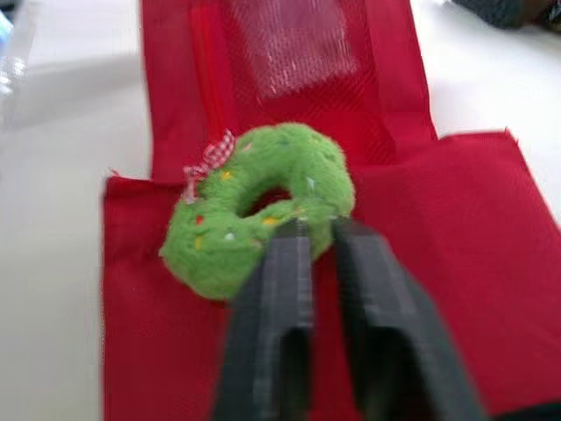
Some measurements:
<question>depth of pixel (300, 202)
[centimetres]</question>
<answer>That's 11.3 centimetres.</answer>
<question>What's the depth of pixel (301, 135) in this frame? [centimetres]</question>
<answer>Around 13.0 centimetres.</answer>
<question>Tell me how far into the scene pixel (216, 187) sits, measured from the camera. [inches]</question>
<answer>Estimated at 4.9 inches.</answer>
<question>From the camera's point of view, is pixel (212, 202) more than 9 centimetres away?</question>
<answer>yes</answer>
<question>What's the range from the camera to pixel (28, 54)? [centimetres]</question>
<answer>Pixel (28, 54) sits about 36.5 centimetres away.</answer>
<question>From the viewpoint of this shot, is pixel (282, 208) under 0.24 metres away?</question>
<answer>yes</answer>
